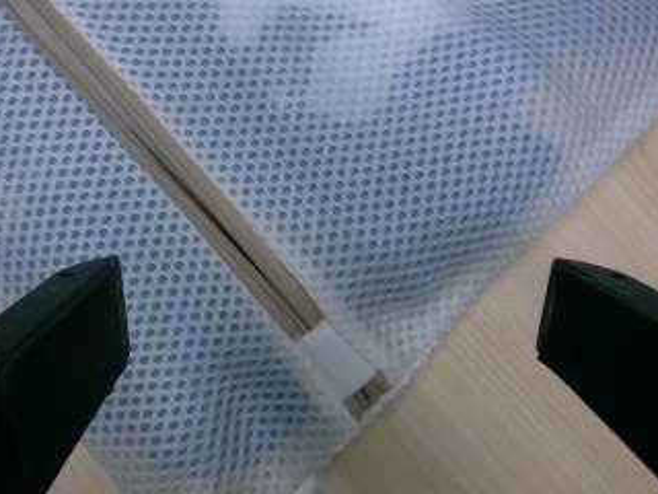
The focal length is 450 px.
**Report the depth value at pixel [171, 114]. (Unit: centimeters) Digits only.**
15.1

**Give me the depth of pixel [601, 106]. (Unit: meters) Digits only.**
0.171

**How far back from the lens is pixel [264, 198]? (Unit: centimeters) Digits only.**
15.1

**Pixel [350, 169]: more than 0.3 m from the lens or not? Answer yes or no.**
No.

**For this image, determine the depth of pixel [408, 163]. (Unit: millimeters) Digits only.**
157

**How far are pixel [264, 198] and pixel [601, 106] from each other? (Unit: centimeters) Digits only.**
12.8

